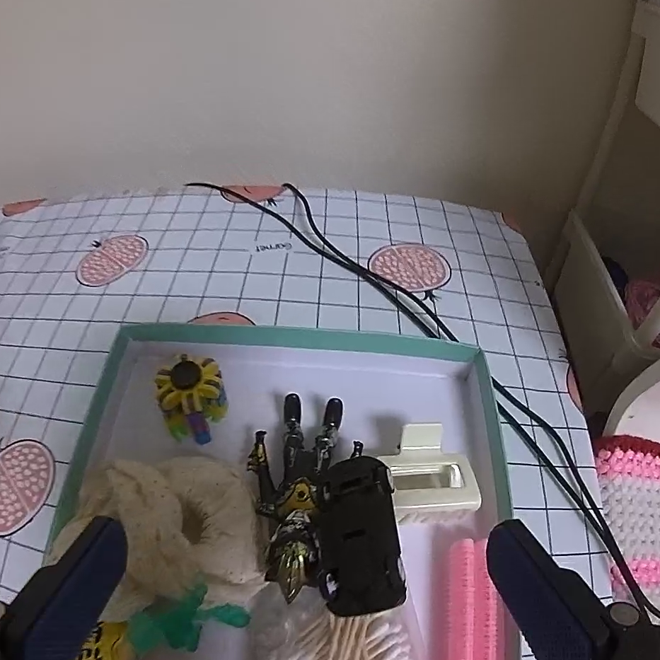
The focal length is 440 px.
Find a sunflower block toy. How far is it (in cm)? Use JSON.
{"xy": [189, 394], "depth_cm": 22.1}
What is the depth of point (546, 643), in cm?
7.0
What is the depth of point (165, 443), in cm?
24.8
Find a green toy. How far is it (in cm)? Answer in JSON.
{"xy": [182, 624], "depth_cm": 16.4}
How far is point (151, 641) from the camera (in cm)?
16.2
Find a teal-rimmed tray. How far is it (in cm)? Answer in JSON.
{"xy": [482, 390], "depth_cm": 24.9}
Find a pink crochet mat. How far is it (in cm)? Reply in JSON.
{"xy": [649, 518], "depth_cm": 22.5}
